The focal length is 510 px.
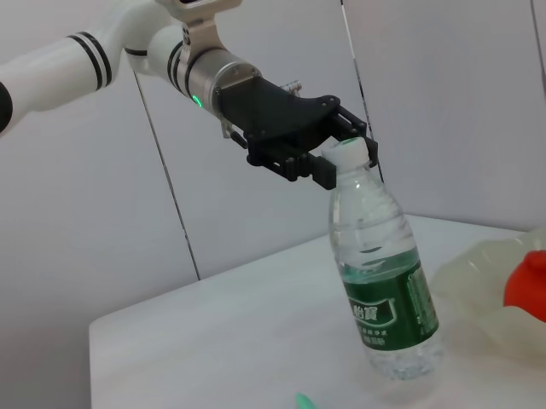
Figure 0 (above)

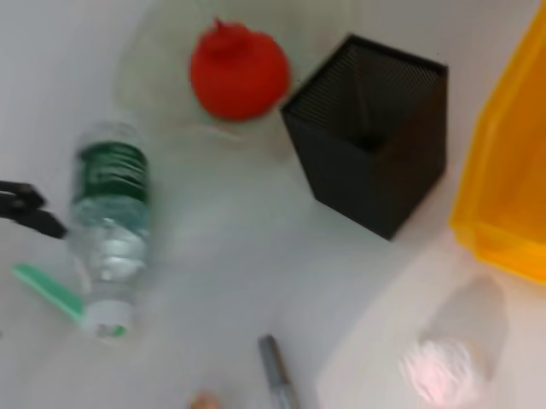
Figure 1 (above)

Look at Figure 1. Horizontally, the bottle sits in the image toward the left.
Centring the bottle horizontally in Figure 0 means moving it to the left.
